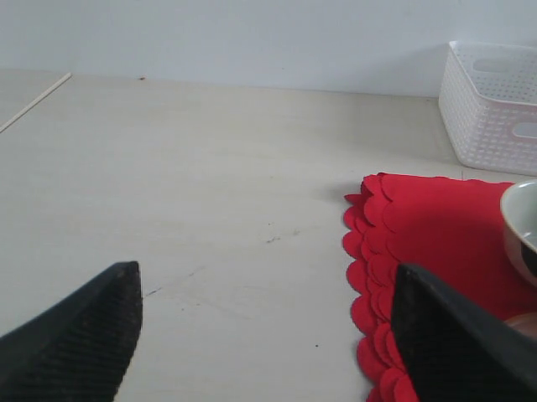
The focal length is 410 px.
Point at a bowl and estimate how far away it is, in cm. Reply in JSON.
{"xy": [518, 198], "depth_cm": 32.6}
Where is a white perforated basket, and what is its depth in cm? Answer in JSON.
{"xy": [487, 102], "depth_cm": 40.3}
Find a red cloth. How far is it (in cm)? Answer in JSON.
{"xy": [440, 224], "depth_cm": 35.0}
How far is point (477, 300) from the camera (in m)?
0.293
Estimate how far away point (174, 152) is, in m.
0.459
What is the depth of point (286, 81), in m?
0.612
